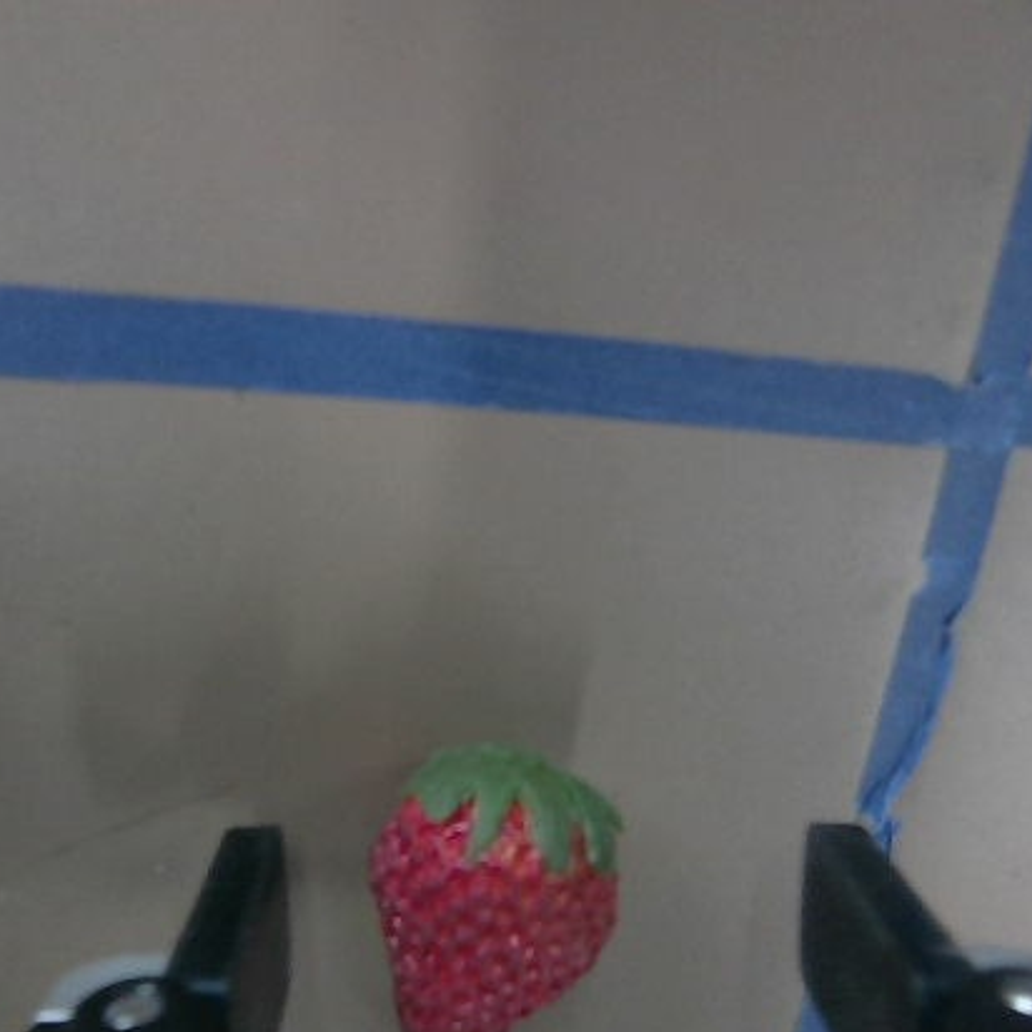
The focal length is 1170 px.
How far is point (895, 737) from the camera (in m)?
0.174
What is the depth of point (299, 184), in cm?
12.9
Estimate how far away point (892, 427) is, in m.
0.156
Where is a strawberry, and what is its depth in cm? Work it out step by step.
Location: (494, 877)
Opposite edges: (473, 747), (529, 1012)
Size in pixels = √((529 − 473)² + (1012 − 747)²) = 271 px
Real size ≈ 3.2 cm
Distance = focal length × real size / size in pixels = 1170 × 3.2 / 271 = 13.8 cm
